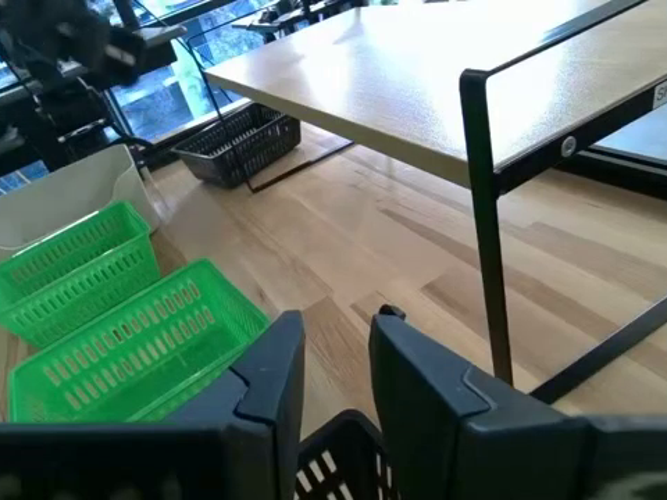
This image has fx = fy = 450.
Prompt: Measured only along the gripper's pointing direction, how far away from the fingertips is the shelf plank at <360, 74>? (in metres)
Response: 0.217

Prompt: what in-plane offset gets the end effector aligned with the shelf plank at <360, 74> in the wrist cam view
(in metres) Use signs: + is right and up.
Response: (0.032, 0.061)

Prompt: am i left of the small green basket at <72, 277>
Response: no

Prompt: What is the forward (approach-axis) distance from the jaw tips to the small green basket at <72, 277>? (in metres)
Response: 0.260

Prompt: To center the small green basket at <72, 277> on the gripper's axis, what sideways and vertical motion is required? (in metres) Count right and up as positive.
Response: (-0.203, -0.101)

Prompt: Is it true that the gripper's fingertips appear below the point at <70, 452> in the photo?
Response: no

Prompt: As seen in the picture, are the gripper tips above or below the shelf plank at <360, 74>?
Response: below

